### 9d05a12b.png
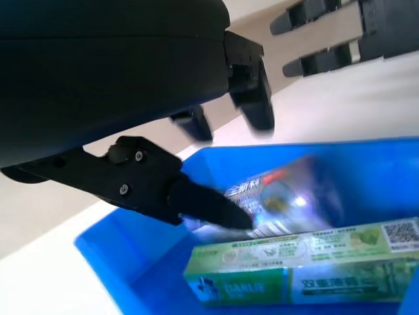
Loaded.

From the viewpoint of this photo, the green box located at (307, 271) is 5 inches away.
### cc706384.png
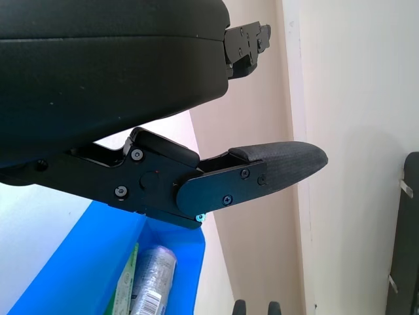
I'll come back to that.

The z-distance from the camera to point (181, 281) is 12 inches.
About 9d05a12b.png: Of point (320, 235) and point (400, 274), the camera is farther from point (320, 235).
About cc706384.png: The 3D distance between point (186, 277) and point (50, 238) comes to 7 inches.
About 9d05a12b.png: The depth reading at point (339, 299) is 5 inches.
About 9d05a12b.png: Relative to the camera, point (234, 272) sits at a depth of 6 inches.
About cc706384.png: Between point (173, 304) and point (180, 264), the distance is 2 inches.
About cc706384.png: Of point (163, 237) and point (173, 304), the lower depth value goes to point (173, 304).
